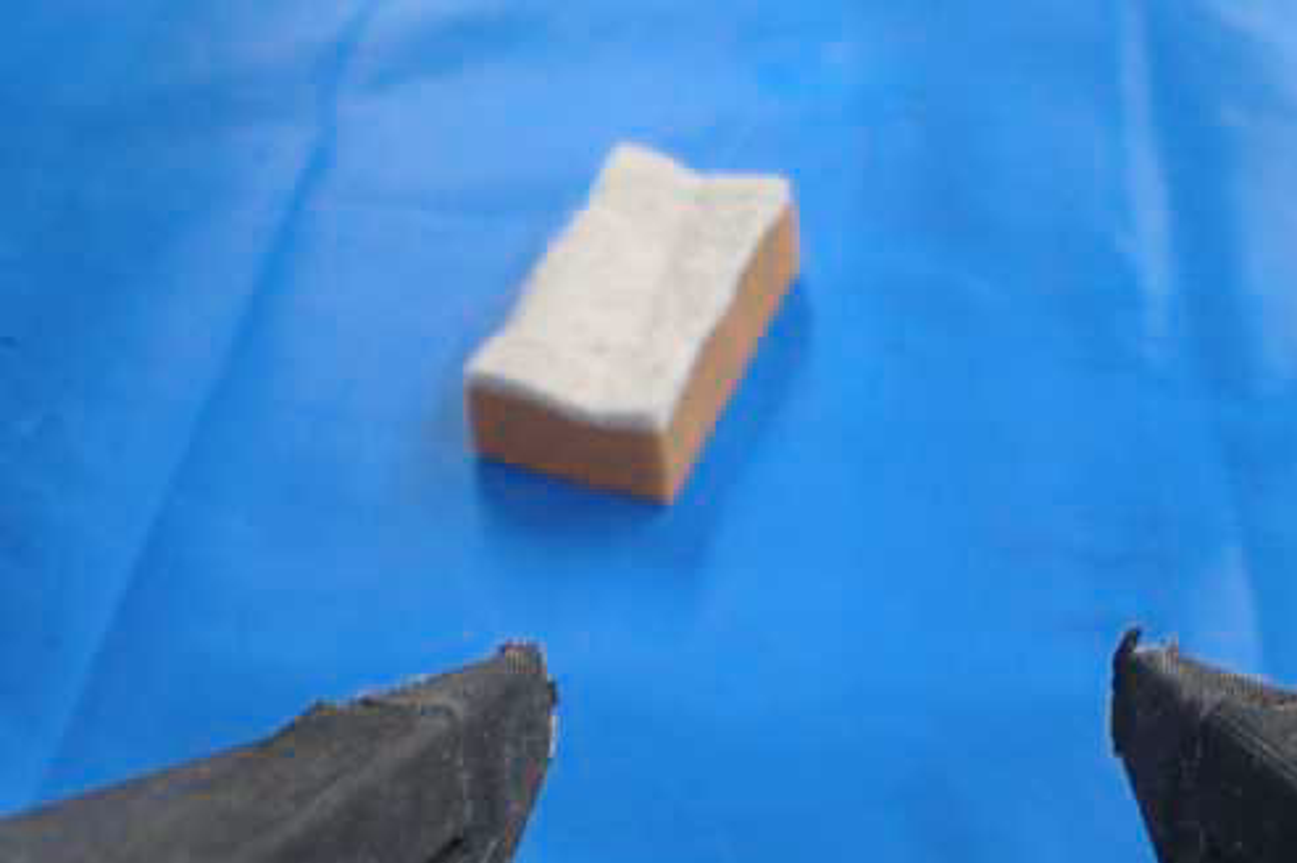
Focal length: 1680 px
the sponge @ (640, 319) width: 0.063 metres
